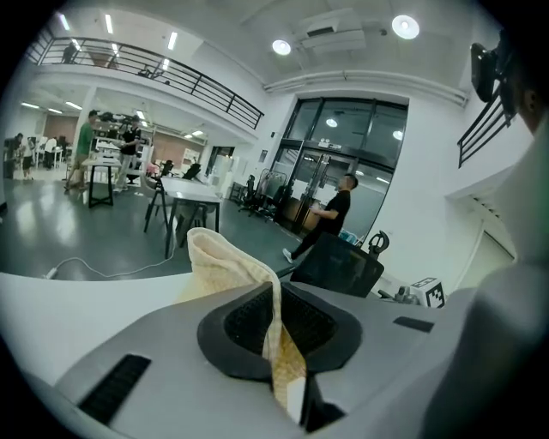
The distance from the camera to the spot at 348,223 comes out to 10 ft.
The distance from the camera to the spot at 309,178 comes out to 12 ft.
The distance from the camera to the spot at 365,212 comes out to 9 ft.
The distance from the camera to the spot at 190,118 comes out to 11 ft.
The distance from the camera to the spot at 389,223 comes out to 7 ft.
